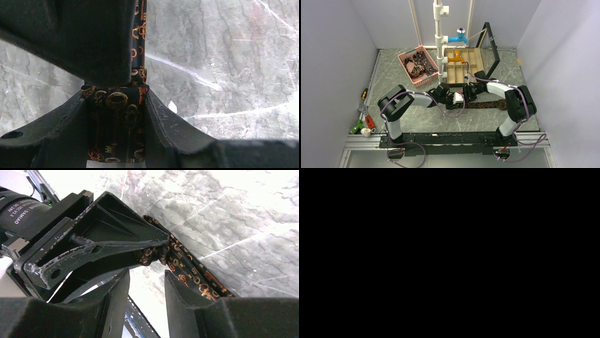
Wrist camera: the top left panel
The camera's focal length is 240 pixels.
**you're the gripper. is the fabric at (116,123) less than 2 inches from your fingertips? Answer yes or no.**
Yes

